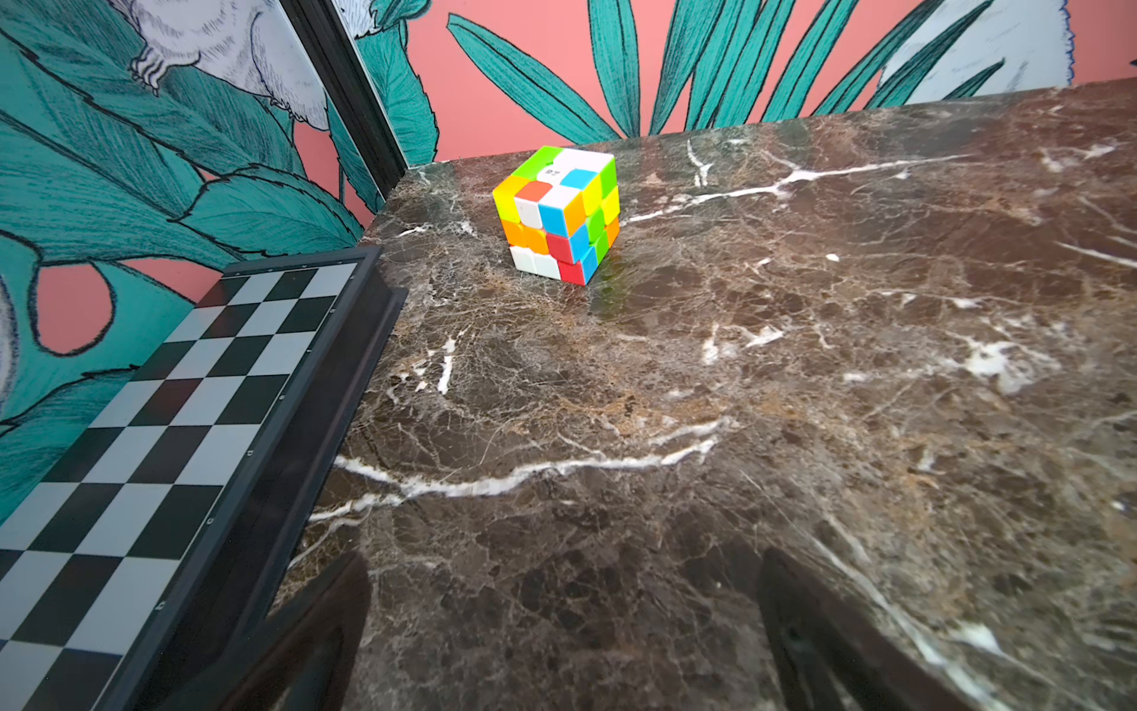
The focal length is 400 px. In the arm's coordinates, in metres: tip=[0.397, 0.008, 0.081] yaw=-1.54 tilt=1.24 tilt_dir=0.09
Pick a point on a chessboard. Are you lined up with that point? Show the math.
Chessboard: at (153, 400)
Spot straight below the gripper: (593, 630)
Gap right in the image ≈ -0.222 m
Gap up in the image ≈ 0.096 m
Image right, in the arm's axes = (cos(yaw), sin(yaw)) = (cos(-1.54), sin(-1.54)) = (0.031, -1.000)
Image up, in the arm's axes = (-sin(yaw), cos(yaw)) = (1.000, 0.031)
Move = gap right × image right + gap up × image up = -0.222 × (0.031, -1.000) + 0.096 × (1.000, 0.031) = (0.089, 0.225) m
Goal = tip + move = (0.397, 0.008) + (0.089, 0.225) = (0.486, 0.233) m
Length of the move = √(0.089² + 0.225²) = 0.242 m
Lined up (within 0.02 m)? 0.242 ≥ 0.02, so no
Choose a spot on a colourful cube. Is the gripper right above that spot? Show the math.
Colourful cube: at (556, 215)
Spot straight below the gripper: (593, 630)
Gap right in the image ≈ -0.003 m
Gap up in the image ≈ 0.173 m
Image right, in the arm's axes = (cos(yaw), sin(yaw)) = (cos(-1.54), sin(-1.54)) = (0.031, -1.000)
Image up, in the arm's axes = (-sin(yaw), cos(yaw)) = (1.000, 0.031)
Move = gap right × image right + gap up × image up = -0.003 × (0.031, -1.000) + 0.173 × (1.000, 0.031) = (0.173, 0.008) m
Goal = tip + move = (0.397, 0.008) + (0.173, 0.008) = (0.570, 0.016) m
Length of the move = √(0.173² + 0.008²) = 0.173 m
Lined up (within 0.02 m)? 0.173 ≥ 0.02, so no
